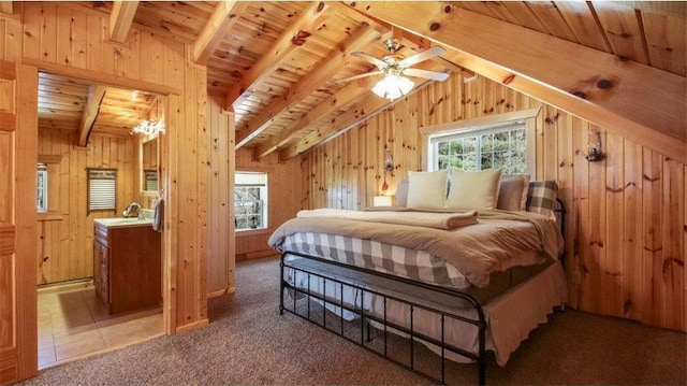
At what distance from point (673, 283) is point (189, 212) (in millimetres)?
4070

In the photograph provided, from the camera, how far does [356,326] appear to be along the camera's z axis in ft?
8.76

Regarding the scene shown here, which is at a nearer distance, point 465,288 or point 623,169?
point 465,288

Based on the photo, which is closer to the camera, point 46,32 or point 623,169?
point 46,32

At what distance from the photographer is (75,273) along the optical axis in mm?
4156

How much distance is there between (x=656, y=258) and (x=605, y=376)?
1.42 m

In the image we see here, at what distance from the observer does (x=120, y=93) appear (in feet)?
11.1

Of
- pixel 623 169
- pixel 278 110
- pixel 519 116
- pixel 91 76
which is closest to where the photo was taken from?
pixel 91 76

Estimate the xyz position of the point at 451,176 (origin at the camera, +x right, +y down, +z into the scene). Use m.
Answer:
(1.15, -0.17, 3.42)

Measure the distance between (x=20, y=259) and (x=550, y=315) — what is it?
407cm

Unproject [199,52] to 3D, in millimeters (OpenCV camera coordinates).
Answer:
(-1189, -1158, 2643)

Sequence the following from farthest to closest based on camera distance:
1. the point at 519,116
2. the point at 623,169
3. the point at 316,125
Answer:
the point at 316,125 > the point at 519,116 > the point at 623,169

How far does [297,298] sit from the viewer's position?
3.27 meters

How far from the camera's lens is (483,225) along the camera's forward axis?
2178mm

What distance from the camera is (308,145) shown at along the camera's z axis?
5.50m

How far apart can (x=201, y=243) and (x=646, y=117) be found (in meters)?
2.92

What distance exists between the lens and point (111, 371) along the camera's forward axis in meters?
2.05

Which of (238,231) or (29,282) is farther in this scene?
(238,231)

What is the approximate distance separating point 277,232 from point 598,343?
268 cm

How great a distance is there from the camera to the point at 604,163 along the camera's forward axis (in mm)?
2945

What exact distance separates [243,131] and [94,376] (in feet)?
11.1

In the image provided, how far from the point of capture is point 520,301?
2.15 meters

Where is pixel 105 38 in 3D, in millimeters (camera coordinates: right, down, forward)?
(-1687, -1097, 2277)
